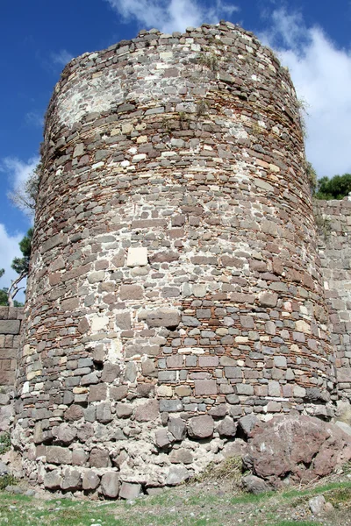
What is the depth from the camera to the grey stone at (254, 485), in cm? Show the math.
Edges: (241, 479), (270, 489)
Actual size parallel to the image plane ≈ 37.0 cm
Size in the image = √((270 − 241)² + (489 − 479)²) = 31 px
Focal length ≈ 510 px
Depth = focal length × actual size ÷ size in the image = 510 × 37.0 ÷ 31 = 608.7 cm
